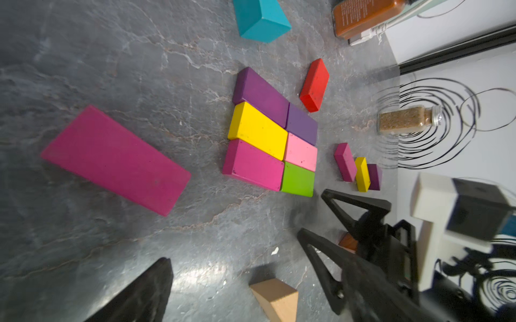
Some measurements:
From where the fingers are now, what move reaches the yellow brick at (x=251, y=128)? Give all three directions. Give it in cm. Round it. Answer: left: 0 / up: 4 / forward: 9
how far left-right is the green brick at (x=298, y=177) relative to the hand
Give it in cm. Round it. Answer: right: 5
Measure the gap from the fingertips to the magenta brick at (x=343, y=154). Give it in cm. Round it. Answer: 24
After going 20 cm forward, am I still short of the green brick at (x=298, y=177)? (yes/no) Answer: no
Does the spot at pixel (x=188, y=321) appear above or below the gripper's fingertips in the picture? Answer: below
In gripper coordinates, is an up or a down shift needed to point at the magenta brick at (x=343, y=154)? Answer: down
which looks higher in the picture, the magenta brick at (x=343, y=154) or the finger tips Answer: the magenta brick at (x=343, y=154)
